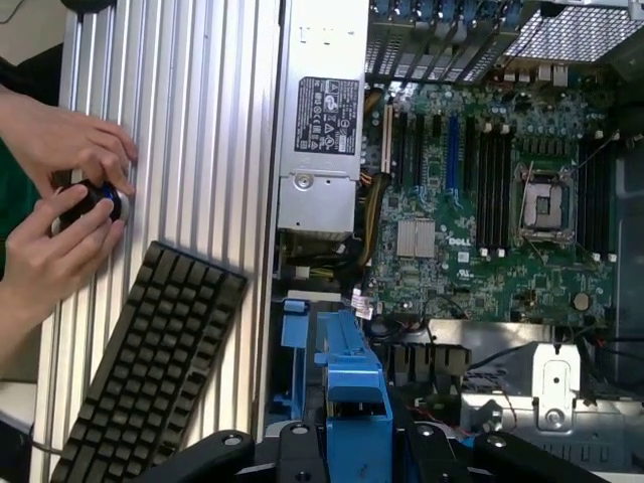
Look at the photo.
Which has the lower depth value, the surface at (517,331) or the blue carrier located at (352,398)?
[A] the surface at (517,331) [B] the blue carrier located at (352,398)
B
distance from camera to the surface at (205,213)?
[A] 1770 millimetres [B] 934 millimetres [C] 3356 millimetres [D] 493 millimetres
D
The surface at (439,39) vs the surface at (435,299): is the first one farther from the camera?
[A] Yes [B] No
B
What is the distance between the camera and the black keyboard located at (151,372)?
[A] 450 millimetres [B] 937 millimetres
A
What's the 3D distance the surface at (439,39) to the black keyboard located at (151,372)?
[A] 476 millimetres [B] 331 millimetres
A
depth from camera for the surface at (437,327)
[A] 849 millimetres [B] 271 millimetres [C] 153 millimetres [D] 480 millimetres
D
